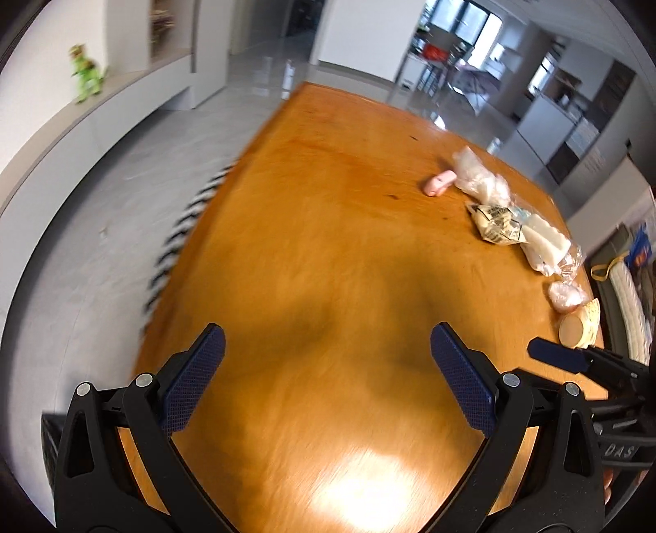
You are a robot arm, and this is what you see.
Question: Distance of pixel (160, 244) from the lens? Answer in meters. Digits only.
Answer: 0.567

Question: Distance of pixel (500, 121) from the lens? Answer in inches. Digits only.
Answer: 103.1

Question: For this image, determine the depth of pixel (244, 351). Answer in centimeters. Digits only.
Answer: 14.3

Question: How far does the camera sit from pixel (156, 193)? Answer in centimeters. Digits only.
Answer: 64.3

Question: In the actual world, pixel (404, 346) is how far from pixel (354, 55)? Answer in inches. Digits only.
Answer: 88.8

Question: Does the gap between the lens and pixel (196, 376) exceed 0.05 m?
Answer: yep

